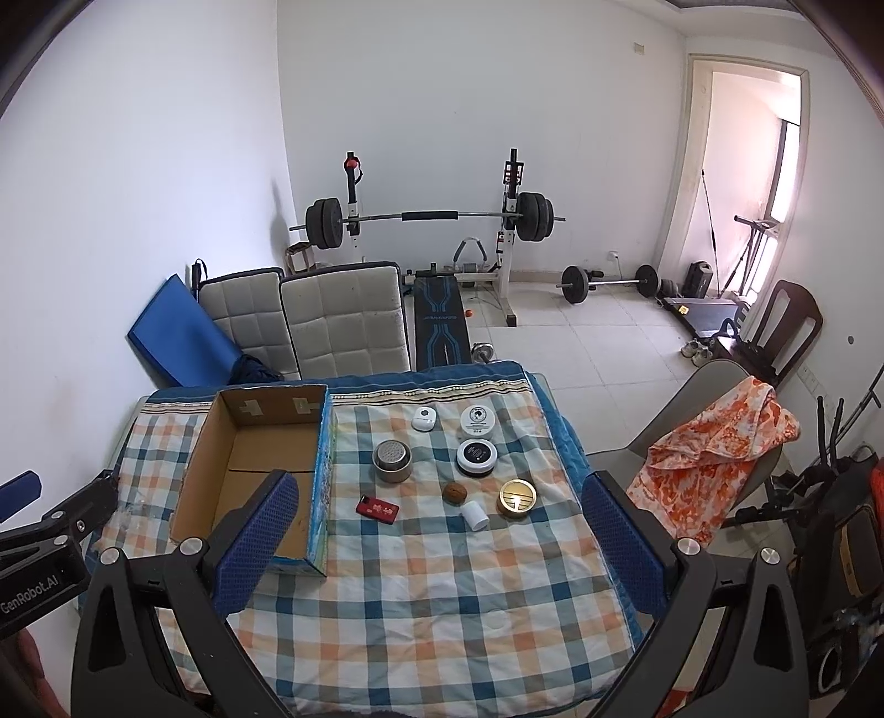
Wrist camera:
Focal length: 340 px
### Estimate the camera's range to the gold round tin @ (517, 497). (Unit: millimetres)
538mm.

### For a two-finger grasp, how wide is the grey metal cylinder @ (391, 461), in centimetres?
6.8cm.

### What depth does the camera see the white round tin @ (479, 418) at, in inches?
25.5in.

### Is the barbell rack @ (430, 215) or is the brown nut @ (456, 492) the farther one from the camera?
The barbell rack.

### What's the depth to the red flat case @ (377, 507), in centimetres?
54.6cm.

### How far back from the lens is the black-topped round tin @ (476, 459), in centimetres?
59.9cm.

